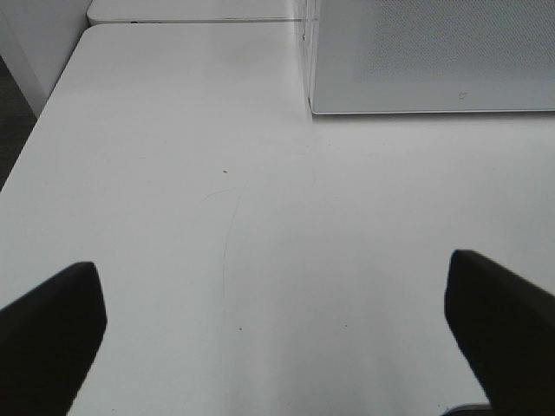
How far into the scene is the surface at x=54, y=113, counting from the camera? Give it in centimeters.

55.8

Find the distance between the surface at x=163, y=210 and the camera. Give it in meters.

0.450

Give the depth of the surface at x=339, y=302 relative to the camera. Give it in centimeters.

37.8

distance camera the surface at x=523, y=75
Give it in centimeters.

47.9

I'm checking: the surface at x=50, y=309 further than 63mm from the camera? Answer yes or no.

Yes

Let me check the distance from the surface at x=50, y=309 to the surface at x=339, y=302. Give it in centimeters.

31.1

